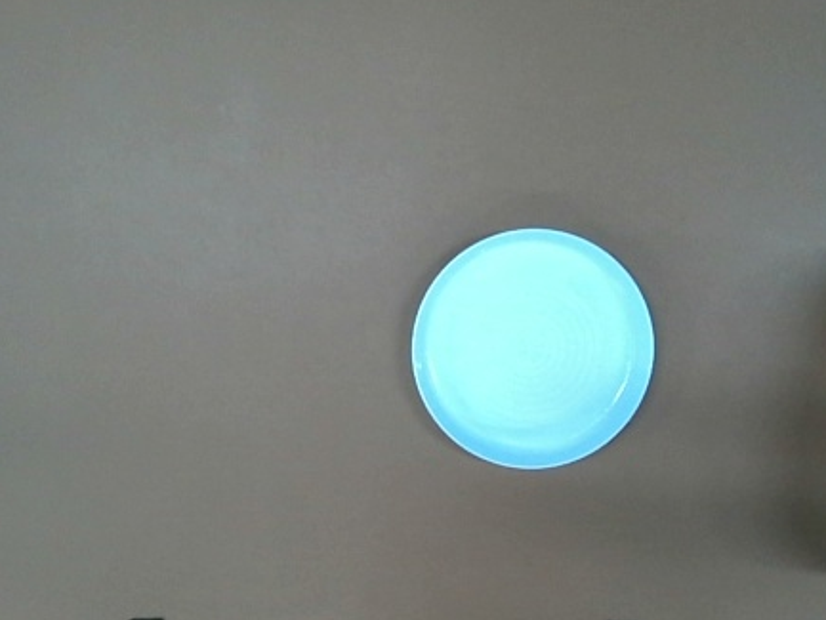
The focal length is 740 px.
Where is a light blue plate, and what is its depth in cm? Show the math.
Location: (533, 332)
Edge pixels: (413, 349), (653, 349)
Size in pixels = 653 - 413 = 240 px
Actual size ≈ 18.5 cm
Distance = focal length · actual size / size in pixels = 740 · 18.5 / 240 = 57.0 cm
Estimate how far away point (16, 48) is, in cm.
58.1
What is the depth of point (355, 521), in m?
0.614
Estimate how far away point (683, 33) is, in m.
0.555
